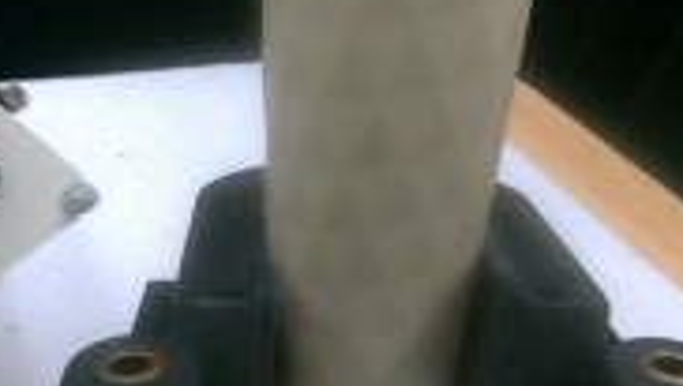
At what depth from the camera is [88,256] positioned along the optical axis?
29.3 cm

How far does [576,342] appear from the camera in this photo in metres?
0.08

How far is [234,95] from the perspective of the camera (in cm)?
41.6

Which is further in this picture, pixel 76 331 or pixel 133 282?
pixel 133 282

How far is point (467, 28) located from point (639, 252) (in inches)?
14.76

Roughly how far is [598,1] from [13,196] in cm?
132.3

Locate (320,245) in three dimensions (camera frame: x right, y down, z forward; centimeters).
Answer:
(-0.2, 0.5, 7.9)

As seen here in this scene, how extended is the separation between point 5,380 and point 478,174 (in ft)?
0.68

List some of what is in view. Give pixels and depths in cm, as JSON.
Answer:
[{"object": "pale cylindrical handle", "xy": [403, 144], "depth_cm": 7.1}]

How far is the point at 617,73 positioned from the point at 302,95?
135.5 centimetres

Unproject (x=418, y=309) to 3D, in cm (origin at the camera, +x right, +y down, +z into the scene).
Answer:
(0.8, 1.2, 8.3)

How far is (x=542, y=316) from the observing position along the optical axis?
0.254ft

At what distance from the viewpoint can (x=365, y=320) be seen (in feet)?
0.27

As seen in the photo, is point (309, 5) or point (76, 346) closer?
point (309, 5)

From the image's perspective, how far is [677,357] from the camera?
7.5cm

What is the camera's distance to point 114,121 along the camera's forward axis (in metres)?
0.37

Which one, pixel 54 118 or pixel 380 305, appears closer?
pixel 380 305

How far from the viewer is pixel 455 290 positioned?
85 mm
